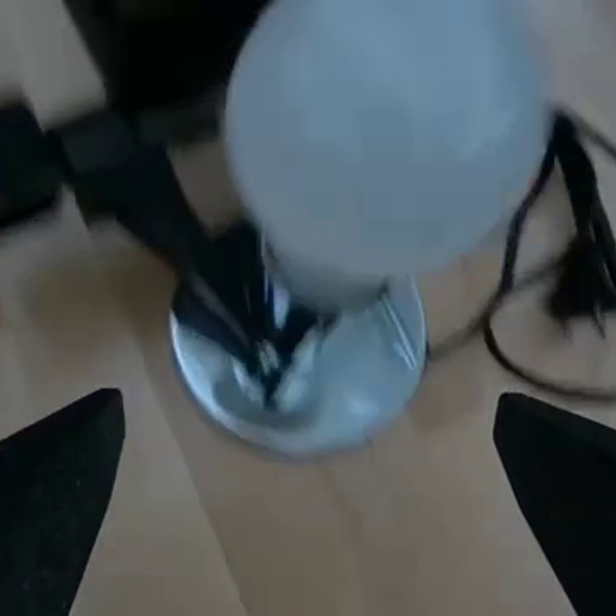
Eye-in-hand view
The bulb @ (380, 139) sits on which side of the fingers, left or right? I'd say right.
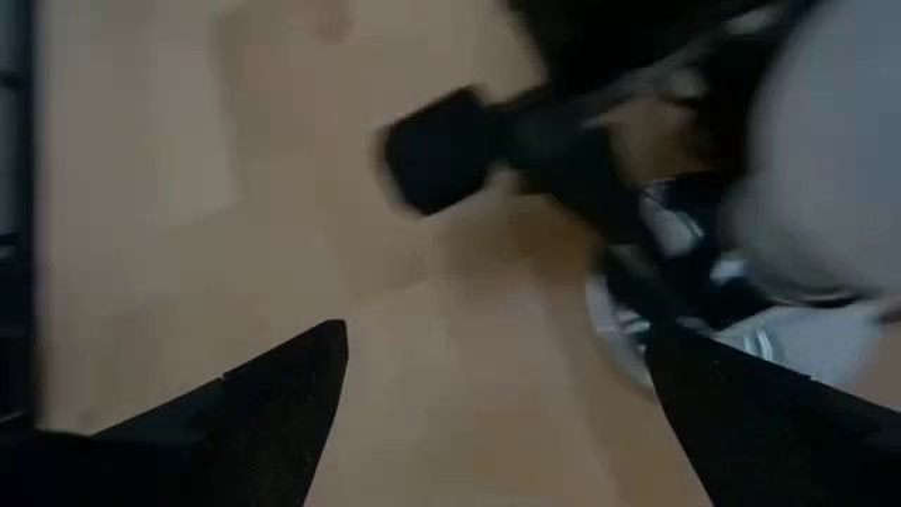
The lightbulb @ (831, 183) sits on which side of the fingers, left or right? I'd say right.
